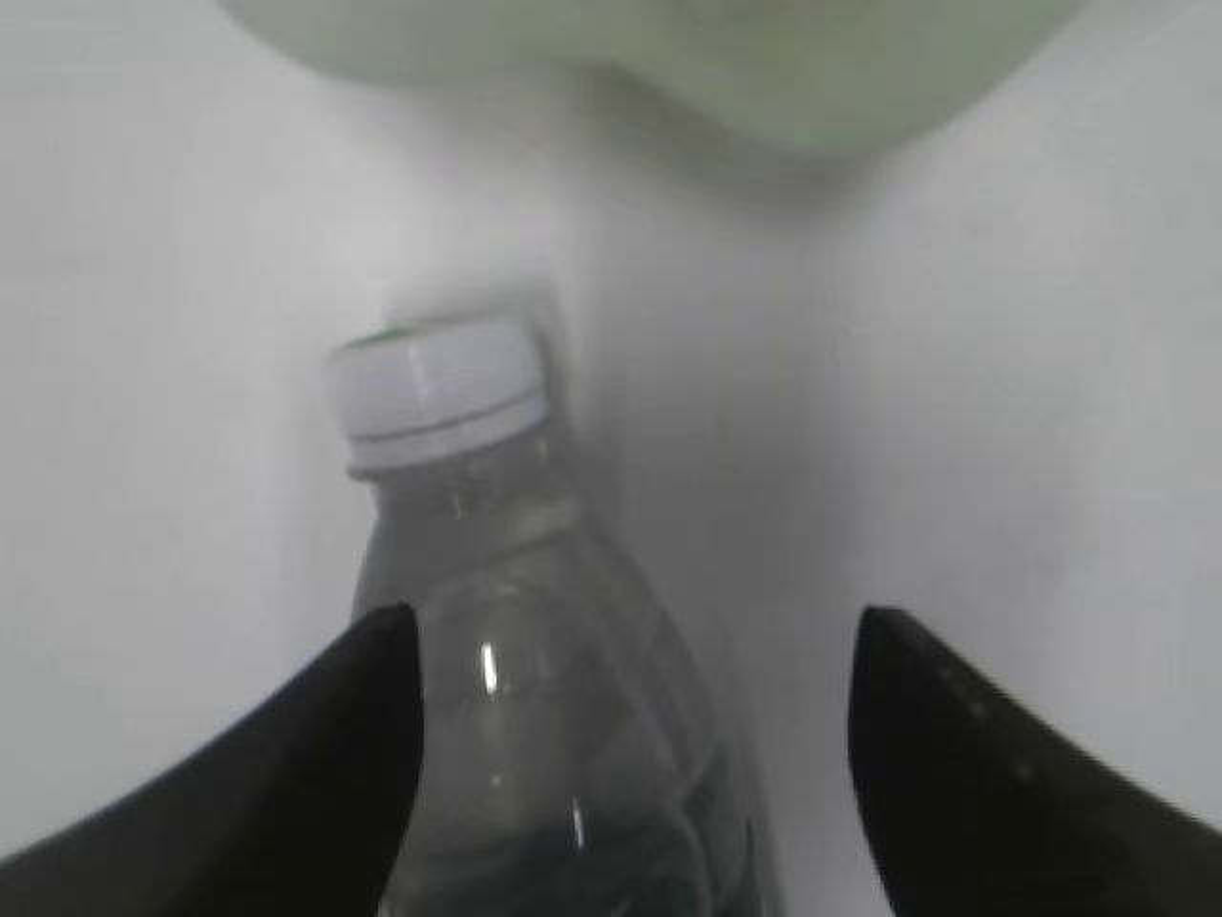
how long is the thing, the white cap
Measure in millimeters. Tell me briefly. Approximately 36 mm.
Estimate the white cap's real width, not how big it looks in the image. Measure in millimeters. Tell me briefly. Close to 23 mm.
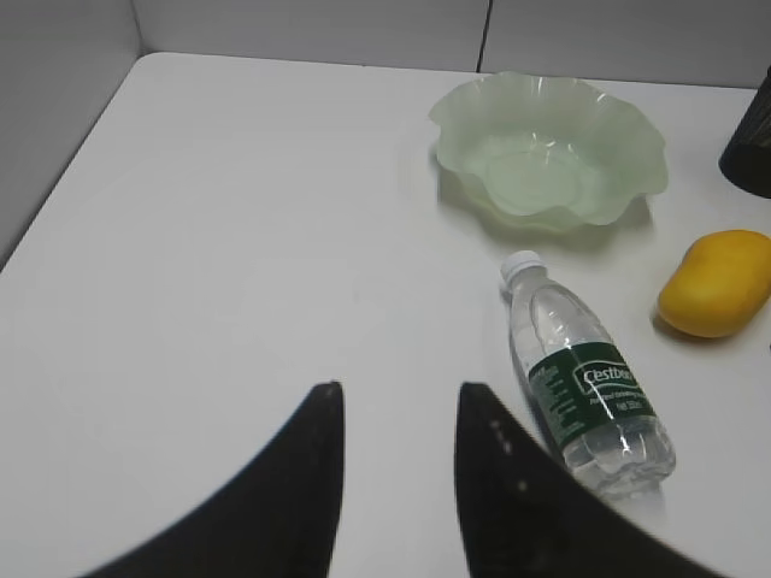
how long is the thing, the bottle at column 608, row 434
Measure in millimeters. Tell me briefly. Approximately 181 mm.
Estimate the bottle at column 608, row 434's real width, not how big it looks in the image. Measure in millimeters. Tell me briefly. Close to 59 mm.
